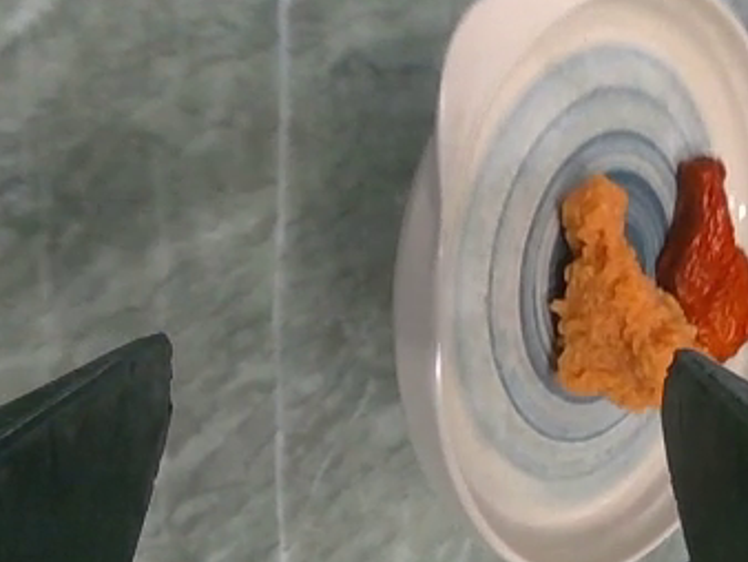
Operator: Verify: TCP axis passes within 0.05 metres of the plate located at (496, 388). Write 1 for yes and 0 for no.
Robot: 0
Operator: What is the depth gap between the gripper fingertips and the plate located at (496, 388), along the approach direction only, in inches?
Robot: 2.0 inches.
